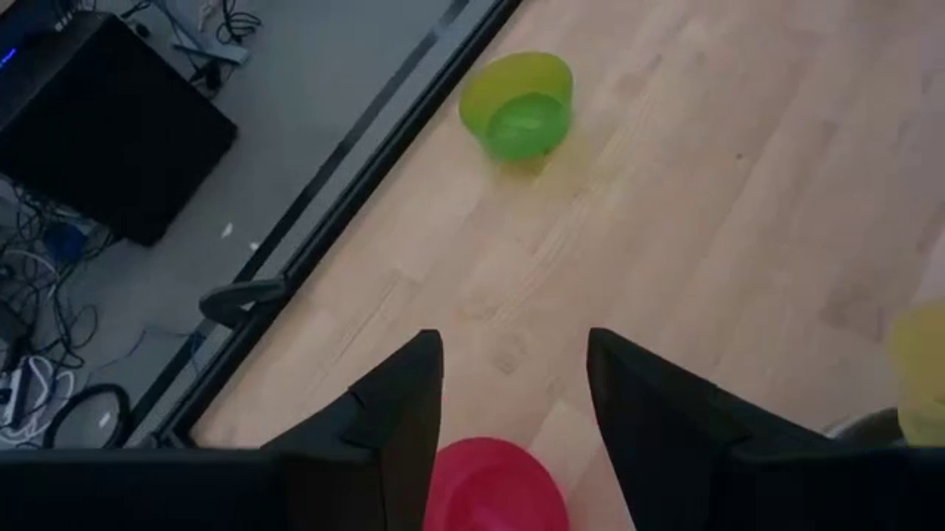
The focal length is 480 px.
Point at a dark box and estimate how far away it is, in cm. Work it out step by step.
Position in the image: (102, 133)
Opposite edges: (48, 196), (157, 53)
Size in the image = √((157 - 48)² + (196 - 53)²) = 180 px
Actual size ≈ 61.1 cm
Distance = focal length · actual size / size in the image = 480 · 61.1 / 180 = 162.9 cm
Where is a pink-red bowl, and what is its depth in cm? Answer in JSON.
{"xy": [495, 484], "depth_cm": 36.3}
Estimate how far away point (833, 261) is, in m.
0.358
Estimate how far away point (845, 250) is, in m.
0.359
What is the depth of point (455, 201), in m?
0.505
